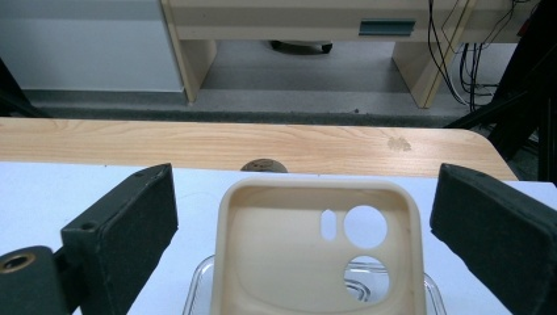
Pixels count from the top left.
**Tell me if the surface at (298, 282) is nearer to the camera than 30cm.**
Yes.

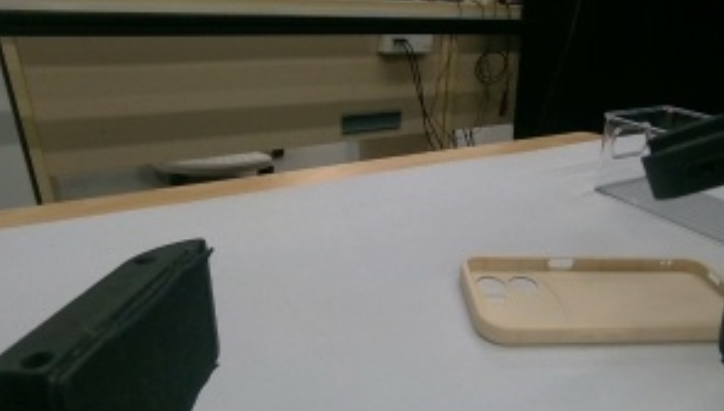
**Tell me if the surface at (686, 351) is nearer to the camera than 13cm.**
No.

